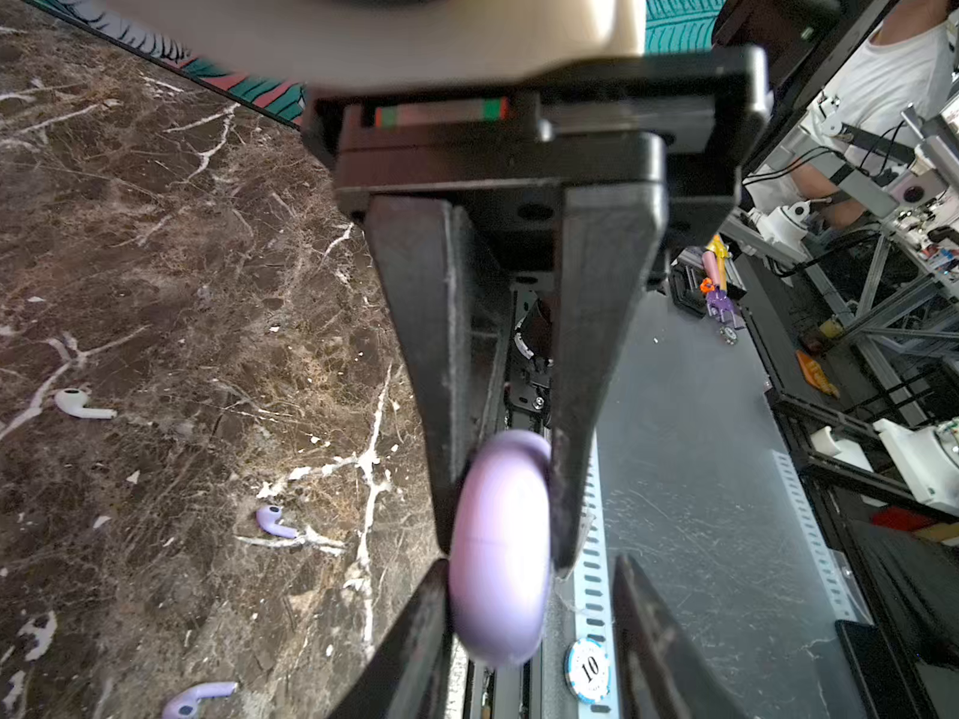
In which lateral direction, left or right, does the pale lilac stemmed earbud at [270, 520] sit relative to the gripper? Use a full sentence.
Relative to my fingers, the pale lilac stemmed earbud at [270, 520] is on my left.
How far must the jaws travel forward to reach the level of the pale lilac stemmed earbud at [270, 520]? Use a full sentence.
The along-axis distance from the fingertips to the pale lilac stemmed earbud at [270, 520] works out to 15.0 centimeters.
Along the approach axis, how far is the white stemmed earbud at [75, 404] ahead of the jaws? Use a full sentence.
Along the tool axis, the white stemmed earbud at [75, 404] sits beyond the tool tip by 17.5 centimeters.
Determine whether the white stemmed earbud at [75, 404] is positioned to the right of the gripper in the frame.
no
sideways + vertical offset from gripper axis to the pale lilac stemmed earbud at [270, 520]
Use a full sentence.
In gripper coordinates, pointing the fingers straight at the pale lilac stemmed earbud at [270, 520] calls for a shift of 18.6 centimeters to the left and 14.9 centimeters down.
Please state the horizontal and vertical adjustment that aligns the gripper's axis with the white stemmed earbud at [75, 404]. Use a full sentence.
The in-plane displacement from the gripper axis to the white stemmed earbud at [75, 404] amounts to 31.2 centimeters to the left and 7.1 centimeters down.
